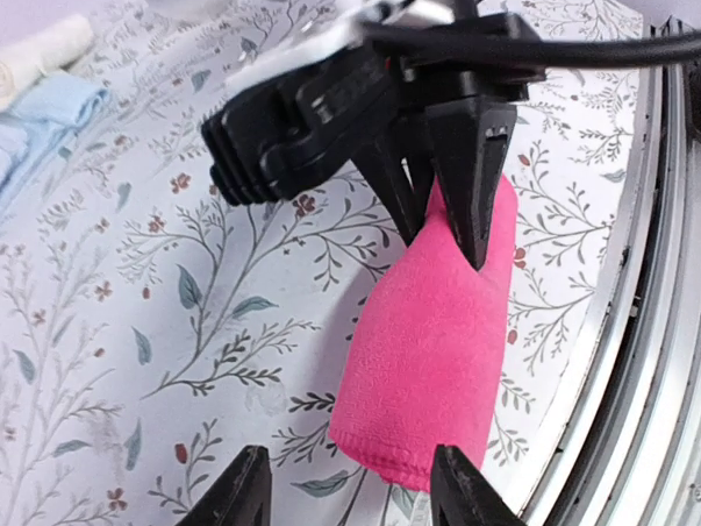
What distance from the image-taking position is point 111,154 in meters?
0.28

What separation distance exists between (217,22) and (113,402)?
0.38 m

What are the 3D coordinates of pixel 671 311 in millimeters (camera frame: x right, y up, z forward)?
(210, -32, 199)

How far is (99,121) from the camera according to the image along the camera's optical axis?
305 mm

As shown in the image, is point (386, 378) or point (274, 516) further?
point (274, 516)

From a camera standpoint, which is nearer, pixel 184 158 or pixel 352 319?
pixel 352 319

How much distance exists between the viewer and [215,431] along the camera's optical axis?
18.8 centimetres

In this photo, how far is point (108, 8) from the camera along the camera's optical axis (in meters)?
0.43

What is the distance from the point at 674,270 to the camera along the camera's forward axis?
211 mm

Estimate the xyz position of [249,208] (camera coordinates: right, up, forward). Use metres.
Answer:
(-0.065, 0.035, 0.248)

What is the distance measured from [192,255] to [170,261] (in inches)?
0.63

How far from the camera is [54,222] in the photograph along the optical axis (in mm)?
257

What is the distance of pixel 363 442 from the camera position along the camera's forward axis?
0.13 metres

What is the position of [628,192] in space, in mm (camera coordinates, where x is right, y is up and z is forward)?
(205, 52, 240)

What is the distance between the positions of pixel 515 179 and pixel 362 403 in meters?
0.19

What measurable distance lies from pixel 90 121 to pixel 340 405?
349 mm

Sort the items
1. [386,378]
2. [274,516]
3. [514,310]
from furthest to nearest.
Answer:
[514,310] → [274,516] → [386,378]

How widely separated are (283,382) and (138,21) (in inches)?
18.83

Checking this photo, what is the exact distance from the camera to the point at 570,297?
8.24 inches

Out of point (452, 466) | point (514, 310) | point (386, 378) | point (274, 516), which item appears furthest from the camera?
point (514, 310)

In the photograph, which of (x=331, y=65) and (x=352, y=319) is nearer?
(x=331, y=65)

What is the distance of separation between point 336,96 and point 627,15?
0.54m

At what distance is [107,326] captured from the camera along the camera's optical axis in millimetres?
217
